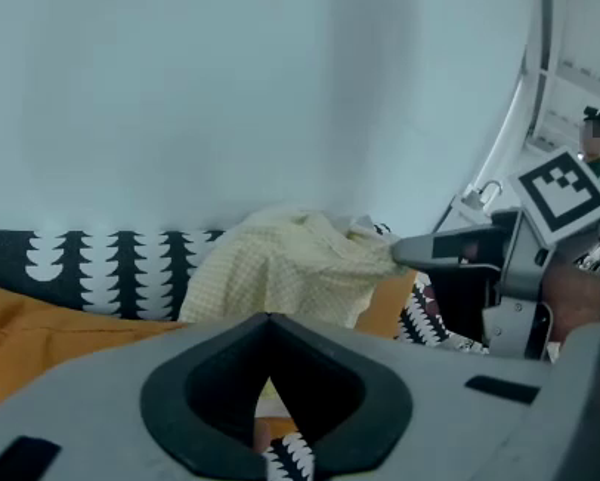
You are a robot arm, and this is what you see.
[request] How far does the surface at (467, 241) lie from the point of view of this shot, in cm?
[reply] 18.3
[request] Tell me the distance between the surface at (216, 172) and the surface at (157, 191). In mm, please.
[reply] 83
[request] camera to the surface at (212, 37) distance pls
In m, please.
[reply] 0.164
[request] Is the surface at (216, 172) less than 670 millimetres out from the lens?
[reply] yes
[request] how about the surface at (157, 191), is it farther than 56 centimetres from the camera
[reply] no
